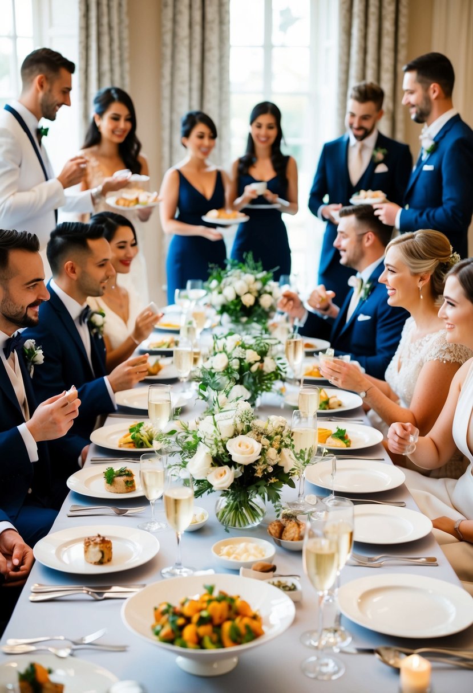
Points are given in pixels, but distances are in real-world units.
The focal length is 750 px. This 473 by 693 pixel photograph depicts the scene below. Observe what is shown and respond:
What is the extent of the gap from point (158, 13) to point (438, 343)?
4.93m

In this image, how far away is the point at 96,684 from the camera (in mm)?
1110

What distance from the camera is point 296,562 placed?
1543 millimetres

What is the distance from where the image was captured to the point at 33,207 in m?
3.85

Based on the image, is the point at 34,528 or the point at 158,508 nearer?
the point at 158,508

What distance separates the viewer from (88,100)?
612 centimetres

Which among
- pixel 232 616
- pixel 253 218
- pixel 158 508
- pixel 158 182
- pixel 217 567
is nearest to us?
pixel 232 616

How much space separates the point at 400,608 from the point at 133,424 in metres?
1.19

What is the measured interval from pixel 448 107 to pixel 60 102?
217 centimetres

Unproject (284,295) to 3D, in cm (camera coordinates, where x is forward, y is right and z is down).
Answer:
(368, 23, -25)

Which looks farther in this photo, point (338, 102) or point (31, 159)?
point (338, 102)

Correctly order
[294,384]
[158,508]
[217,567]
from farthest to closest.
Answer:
[294,384], [158,508], [217,567]

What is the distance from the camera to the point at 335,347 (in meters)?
3.74

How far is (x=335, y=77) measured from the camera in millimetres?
6379

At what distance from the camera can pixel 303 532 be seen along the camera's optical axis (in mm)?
1591

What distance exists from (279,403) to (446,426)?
64cm

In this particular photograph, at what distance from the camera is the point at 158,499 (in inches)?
76.1

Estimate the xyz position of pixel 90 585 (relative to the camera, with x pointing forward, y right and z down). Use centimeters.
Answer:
(146, -28, 46)

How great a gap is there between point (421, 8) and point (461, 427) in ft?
17.4

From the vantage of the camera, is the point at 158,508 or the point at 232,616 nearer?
the point at 232,616

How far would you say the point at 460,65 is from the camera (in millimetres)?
6250

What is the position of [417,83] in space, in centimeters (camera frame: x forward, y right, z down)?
(427, 102, -149)

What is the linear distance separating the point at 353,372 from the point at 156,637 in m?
1.49
